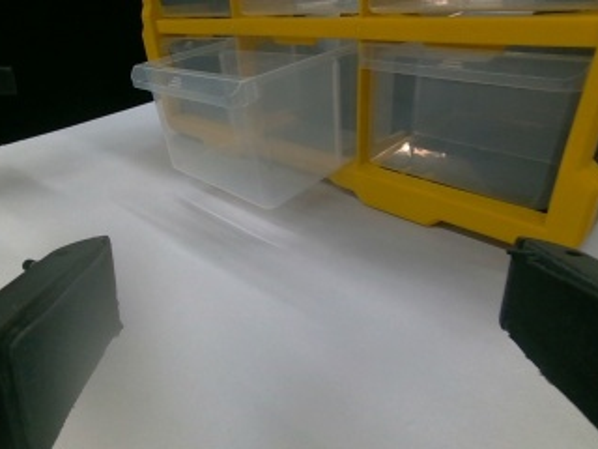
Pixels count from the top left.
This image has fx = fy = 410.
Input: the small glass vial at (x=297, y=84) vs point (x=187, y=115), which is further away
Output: This image doesn't seem to have a small glass vial in it.
